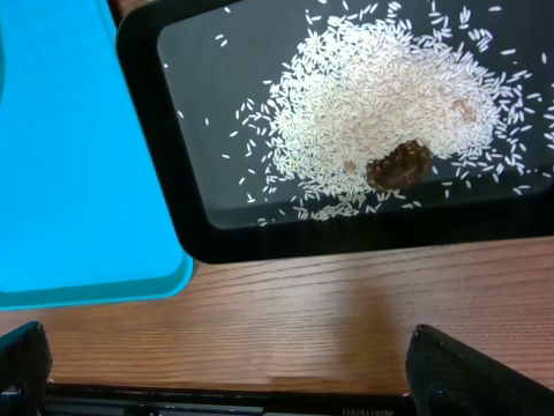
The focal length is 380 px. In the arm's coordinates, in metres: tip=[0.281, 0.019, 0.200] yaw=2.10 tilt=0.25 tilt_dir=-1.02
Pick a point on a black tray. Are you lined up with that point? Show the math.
Black tray: pixel (485, 214)
Going straight down, the gripper lands at: (296, 141)
Offset right in the picture ≈ 0.133 m
Offset up in the picture ≈ -0.041 m
Picture right, in the arm's axes = (cos(yaw), sin(yaw)) = (cos(2.10), sin(2.10)) = (-0.505, 0.863)
Picture up, in the arm's axes = (-sin(yaw), cos(yaw)) = (-0.863, -0.505)
Move = offset right × picture right + offset up × picture up = 0.133 × (-0.505, 0.863) + (-0.041) × (-0.863, -0.505) = (-0.032, 0.135) m
Target = tip + move = (0.281, 0.019) + (-0.032, 0.135) = (0.249, 0.154) m
Distance to move = √((-0.032)² + 0.135²) = 0.139 m
Lined up (within 0.02 m)? 0.139 ≥ 0.02, so no
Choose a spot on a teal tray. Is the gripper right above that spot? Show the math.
Teal tray: pixel (36, 195)
Going straight down, the gripper lands at: (296, 141)
Offset right in the picture ≈ -0.245 m
Offset up in the picture ≈ -0.072 m
Picture right, in the arm's axes = (cos(yaw), sin(yaw)) = (cos(2.10), sin(2.10)) = (-0.505, 0.863)
Picture up, in the arm's axes = (-sin(yaw), cos(yaw)) = (-0.863, -0.505)
Move = offset right × picture right + offset up × picture up = -0.245 × (-0.505, 0.863) + (-0.072) × (-0.863, -0.505) = (0.186, -0.175) m
Target = tip + move = (0.281, 0.019) + (0.186, -0.175) = (0.467, -0.156) m
Distance to move = √(0.186² + (-0.175)²) = 0.255 m
Lined up (within 0.02 m)? 0.255 ≥ 0.02, so no
